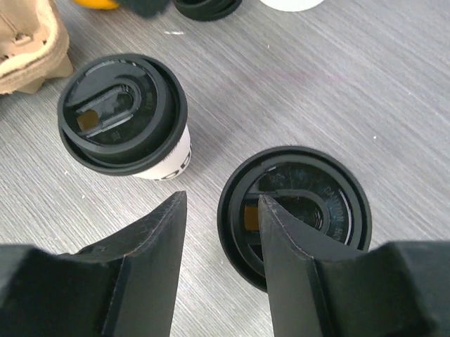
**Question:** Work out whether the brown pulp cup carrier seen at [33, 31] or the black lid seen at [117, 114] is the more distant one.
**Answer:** the brown pulp cup carrier

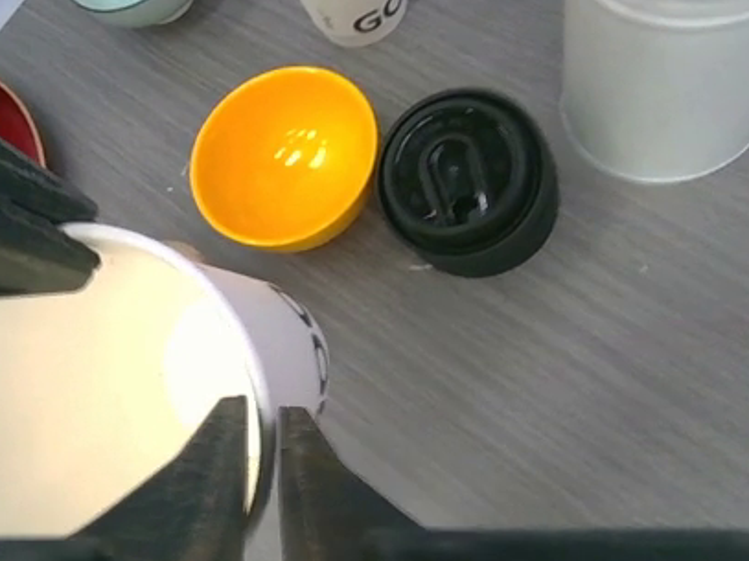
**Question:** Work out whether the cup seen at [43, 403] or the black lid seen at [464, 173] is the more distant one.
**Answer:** the black lid

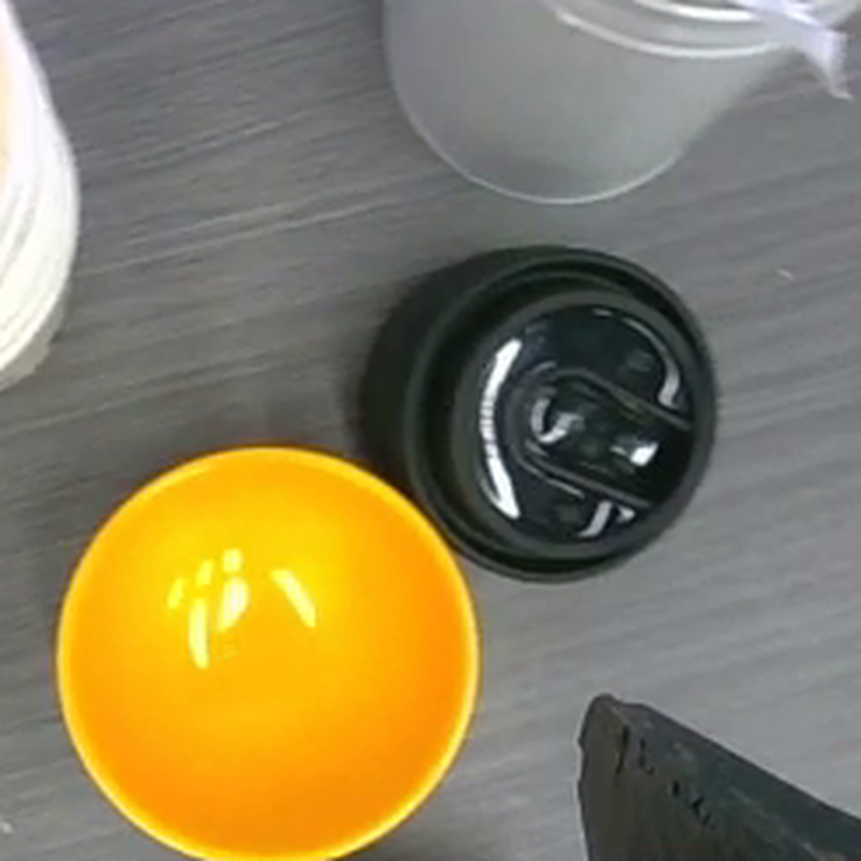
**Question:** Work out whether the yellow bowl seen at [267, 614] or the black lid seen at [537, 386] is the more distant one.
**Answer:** the yellow bowl

